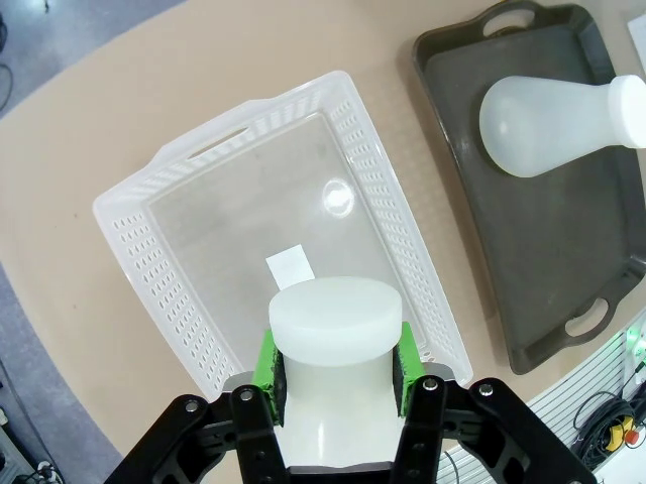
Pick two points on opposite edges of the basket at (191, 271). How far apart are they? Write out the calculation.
Real size ≈ 21.1 cm
Opposite edges: (156, 326), (413, 217)
Size in pixels = √((413 - 156)² + (326 - 217)²) = 279 px
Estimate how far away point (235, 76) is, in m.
0.30
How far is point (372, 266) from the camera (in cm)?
34.4
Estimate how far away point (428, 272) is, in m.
0.28
